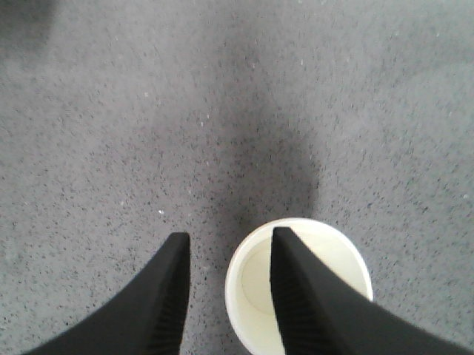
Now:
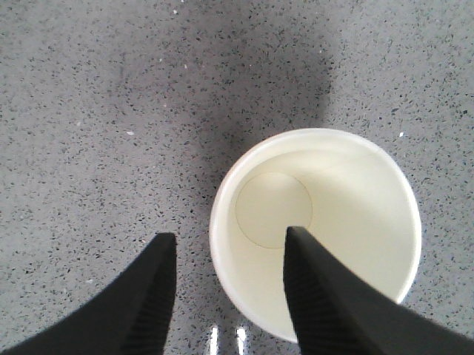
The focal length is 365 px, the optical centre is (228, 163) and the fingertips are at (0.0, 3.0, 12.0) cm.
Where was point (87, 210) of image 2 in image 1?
[121, 273]
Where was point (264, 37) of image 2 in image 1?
[268, 144]
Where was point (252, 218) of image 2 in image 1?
[254, 286]
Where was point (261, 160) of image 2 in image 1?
[263, 238]
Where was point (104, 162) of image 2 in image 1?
[138, 234]
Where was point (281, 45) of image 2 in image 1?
[281, 150]
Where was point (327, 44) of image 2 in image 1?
[316, 151]
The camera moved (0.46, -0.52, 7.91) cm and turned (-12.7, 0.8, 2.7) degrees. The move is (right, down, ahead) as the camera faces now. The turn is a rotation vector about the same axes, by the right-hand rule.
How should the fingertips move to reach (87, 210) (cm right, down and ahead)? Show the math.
In image 1: (121, 273)
Lens distortion: small
With the camera's turn undone = (121, 273) rotated by (12.7, -0.8, -2.7) degrees = (123, 194)
Disparity in x = 123 - 87 = 36 px
Pixels from centre = 123 - 228 = -105 px
Depth = (focal length * move right - pixels from centre * move ahead) / disparity = (365 * 0.46 - (-105) * 7.91) / 36 = (167.9 - (-830.55)) / 36 = 998.45 / 36 = 27.7 cm
Right of the camera = (x - centre x) * depth / focal length = (87 - 228) * 27.7 / 365 = -10.7 cm
Down from the camera = (y - centre y) * depth / focal length = (210 - 163) * 27.7 / 365 = 3.6 cm
Offset = (right, down, depth) - fingertips = (-10.7, 3.6, 27.7) - (0.0, 3.0, 12.0) = (-10.7, 0.6, 15.7) cm
Is that point where the fingertips would close? no
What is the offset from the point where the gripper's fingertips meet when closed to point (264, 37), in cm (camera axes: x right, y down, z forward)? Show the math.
In image 1: (268, 144)
Lens distortion: small
With the camera's turn undone = (268, 144) rotated by (12.7, -0.8, -2.7) degrees = (261, 59)
Disparity in y = 59 - 37 = 22 px
Pixels from centre = 59 - 163 = -104 px
Depth = (focal length * move down - pixels from centre * move ahead) / disparity = (365 * (-0.52) - (-104) * 7.91) / 22 = (-189.8 - (-822.64)) / 22 = 632.84 / 22 = 28.8 cm
Right of the camera = (x - centre x) * depth / focal length = (264 - 228) * 28.8 / 365 = 2.8 cm
Down from the camera = (y - centre y) * depth / focal length = (37 - 163) * 28.8 / 365 = -9.9 cm
Offset = (right, down, depth) - fingertips = (2.8, -9.9, 28.8) - (0.0, 3.0, 12.0) = (2.8, -12.9, 16.8) cm
Is that point where the fingertips would close? no
